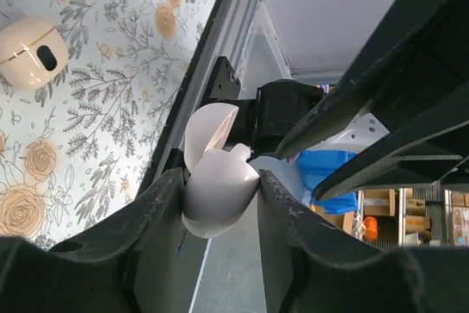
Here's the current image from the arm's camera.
The real-world width of the beige charging case is close to 0.051 m.
From where the picture was taken, the beige charging case is about 0.254 m away.
